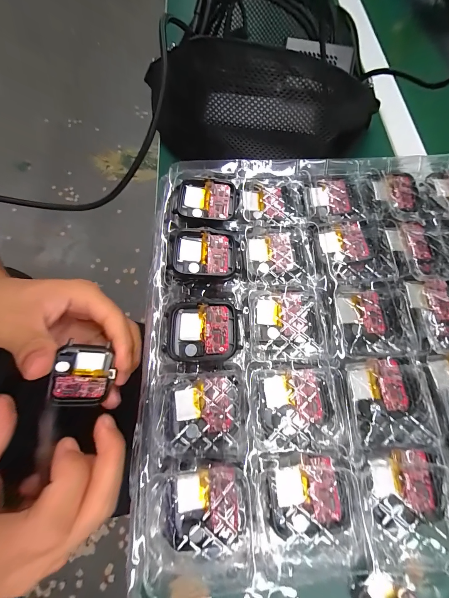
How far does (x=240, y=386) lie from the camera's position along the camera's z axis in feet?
0.535

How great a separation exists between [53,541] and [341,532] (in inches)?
5.48

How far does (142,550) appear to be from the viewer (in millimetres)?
140

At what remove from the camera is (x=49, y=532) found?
0.137 metres

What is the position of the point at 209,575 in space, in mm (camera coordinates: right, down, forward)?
(-5, 132, 138)

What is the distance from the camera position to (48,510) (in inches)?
5.57

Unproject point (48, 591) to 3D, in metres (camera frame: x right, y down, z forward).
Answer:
(-0.470, 0.792, 0.821)

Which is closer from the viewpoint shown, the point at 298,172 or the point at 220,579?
the point at 220,579

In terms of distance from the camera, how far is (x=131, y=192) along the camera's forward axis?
3.709 ft

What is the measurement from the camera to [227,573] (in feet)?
0.447

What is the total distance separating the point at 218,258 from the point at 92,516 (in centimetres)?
16.2

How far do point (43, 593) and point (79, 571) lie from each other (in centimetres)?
9.4

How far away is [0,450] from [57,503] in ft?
0.179

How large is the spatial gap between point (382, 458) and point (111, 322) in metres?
0.195

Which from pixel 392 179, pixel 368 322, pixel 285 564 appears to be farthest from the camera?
pixel 392 179

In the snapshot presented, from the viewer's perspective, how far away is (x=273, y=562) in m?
0.134

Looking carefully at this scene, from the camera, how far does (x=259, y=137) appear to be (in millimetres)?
264

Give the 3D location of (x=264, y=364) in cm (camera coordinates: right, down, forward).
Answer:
(2.7, 3.9, 16.6)

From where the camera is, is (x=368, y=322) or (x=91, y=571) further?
(x=91, y=571)

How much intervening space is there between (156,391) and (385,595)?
8.36 inches

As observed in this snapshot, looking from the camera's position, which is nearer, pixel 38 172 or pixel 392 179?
pixel 392 179

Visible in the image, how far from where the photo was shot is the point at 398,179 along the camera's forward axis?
0.201 meters

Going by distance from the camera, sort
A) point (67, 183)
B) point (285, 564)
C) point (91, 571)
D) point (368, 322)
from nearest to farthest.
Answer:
point (285, 564) → point (368, 322) → point (91, 571) → point (67, 183)
